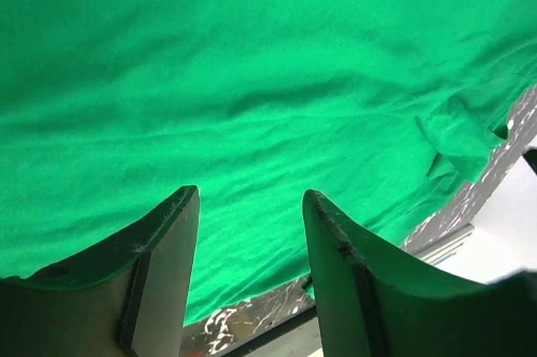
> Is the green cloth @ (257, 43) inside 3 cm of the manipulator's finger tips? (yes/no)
no
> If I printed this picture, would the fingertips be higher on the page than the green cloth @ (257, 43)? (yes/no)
no
